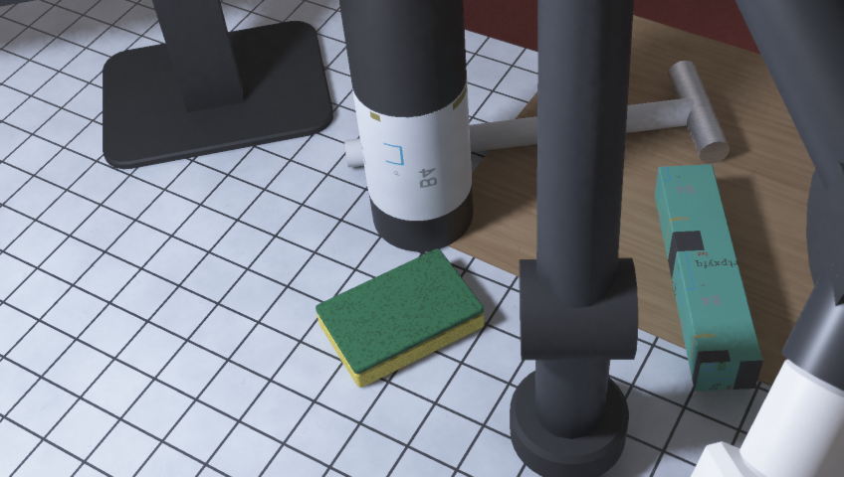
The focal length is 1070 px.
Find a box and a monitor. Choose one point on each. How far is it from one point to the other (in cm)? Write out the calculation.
Box: pixel (707, 280), depth ≈ 82.2 cm
Monitor: pixel (210, 87), depth ≈ 101.6 cm
Gap in the image plane ≈ 45.4 cm
Depth gap = 101.6 - 82.2 = 19.4 cm
Distance = √(gap in the image plane² + depth gap²) = √(45.4² + 19.4²) = 49.4 cm
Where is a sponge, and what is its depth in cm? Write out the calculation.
Location: (399, 317)
Edges: (334, 348), (465, 283)
Span in the image = √((465 - 334)² + (348 - 283)²) = 146 px
Real span ≈ 11.7 cm
Depth = focal length × real span / span in the image = 1070 × 11.7 / 146 = 85.7 cm
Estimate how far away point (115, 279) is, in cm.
91.5
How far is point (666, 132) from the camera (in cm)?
98.2
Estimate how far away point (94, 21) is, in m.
1.155
